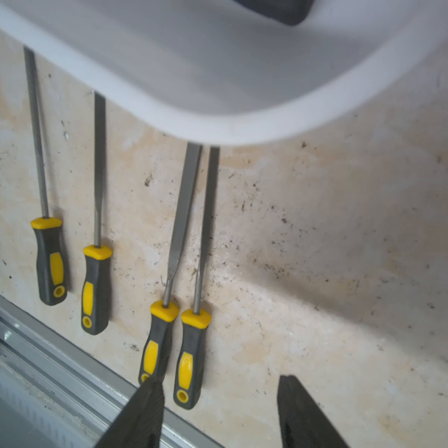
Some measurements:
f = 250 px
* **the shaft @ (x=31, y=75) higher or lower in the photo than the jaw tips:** Higher.
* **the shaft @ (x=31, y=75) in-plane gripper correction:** 0.117 metres to the left / 0.099 metres up.
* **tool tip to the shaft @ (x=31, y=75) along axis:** 0.111 metres.
